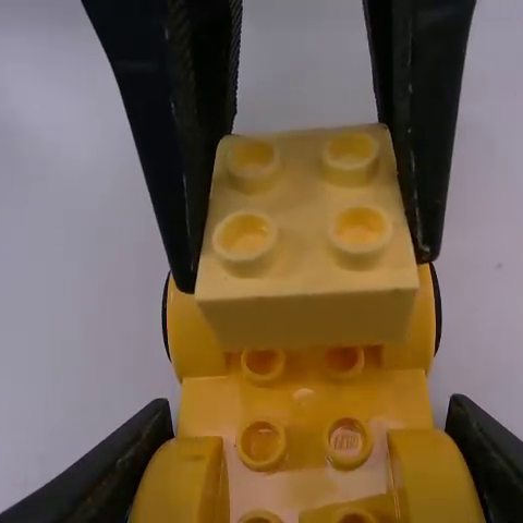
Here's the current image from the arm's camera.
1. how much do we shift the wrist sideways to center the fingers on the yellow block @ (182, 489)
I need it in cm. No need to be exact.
2 centimeters left
